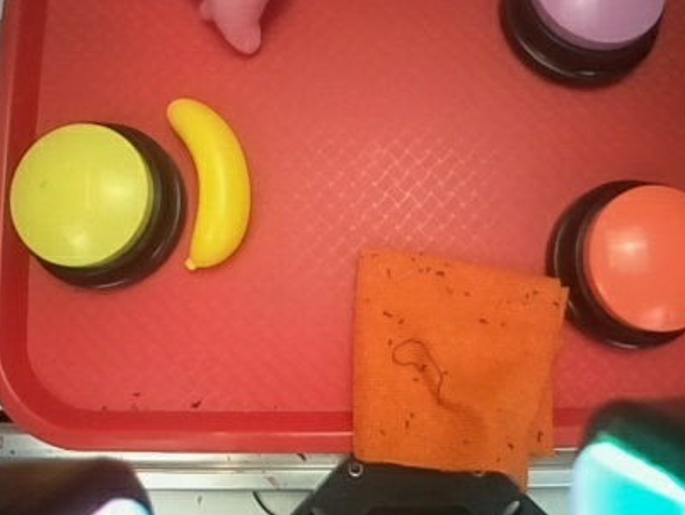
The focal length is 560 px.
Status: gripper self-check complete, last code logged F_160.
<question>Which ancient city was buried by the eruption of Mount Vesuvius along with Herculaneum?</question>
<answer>Pompeii</answer>
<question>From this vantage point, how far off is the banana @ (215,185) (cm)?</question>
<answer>28.2 centimetres</answer>
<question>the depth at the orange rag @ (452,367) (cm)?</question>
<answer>26.3 centimetres</answer>
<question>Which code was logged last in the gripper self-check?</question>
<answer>The last code logged was F_160.</answer>
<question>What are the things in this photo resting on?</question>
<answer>A red textured plastic tray</answer>
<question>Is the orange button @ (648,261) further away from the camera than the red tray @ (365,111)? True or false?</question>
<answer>False</answer>
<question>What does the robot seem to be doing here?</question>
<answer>Handling a cloth, perhaps wiping up crumbs</answer>
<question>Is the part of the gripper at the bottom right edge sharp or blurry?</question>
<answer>Blurry</answer>
